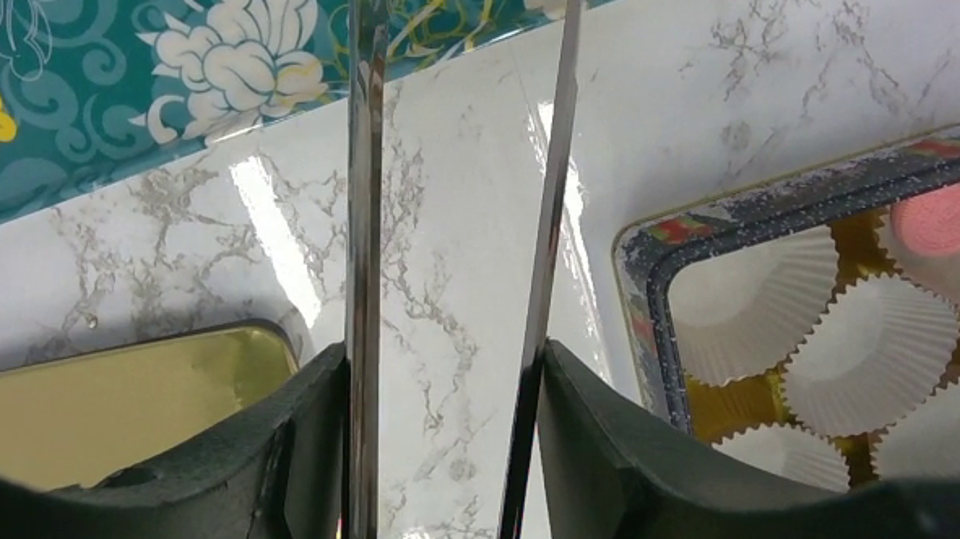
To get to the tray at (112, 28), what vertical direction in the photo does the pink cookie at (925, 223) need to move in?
up
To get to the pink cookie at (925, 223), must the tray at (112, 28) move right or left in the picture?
right
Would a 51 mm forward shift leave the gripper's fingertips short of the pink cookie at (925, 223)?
yes
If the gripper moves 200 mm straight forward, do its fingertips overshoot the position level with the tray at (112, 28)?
yes
